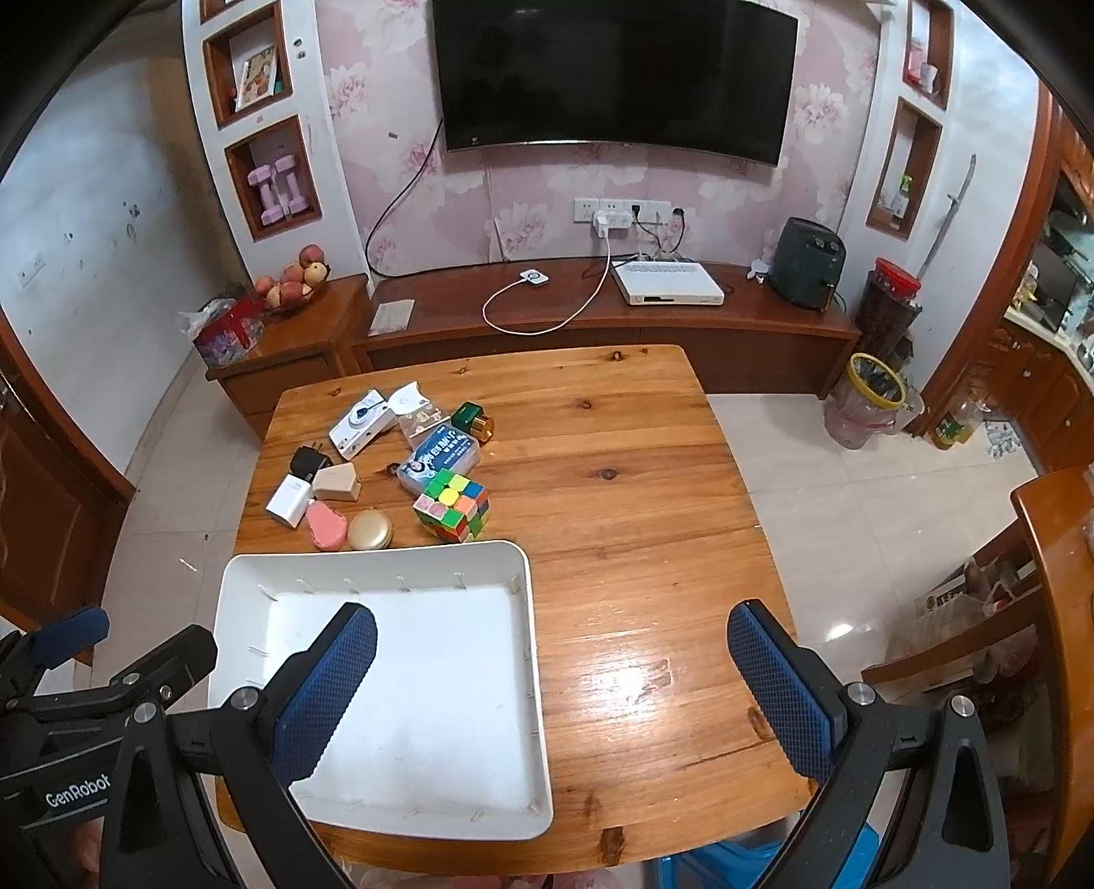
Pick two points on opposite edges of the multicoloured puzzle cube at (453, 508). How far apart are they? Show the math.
True size ~ 7.1 cm
Opposite edges: (424, 488), (482, 527)
Size in pixels = sqrt((482 - 424)**2 + (527 - 488)**2) = 70 px
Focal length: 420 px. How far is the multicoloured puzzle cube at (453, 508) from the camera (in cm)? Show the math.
Distance = focal length * true size / size in pixels = 420 * 7.1 / 70 = 42.6 cm
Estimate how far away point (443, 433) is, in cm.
47.7
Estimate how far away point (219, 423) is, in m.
1.437
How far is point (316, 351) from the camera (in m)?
0.962
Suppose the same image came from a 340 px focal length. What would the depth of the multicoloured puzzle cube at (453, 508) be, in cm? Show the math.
Distance = focal length * true size / size in pixels = 340 * 7.1 / 70 = 34.5 cm
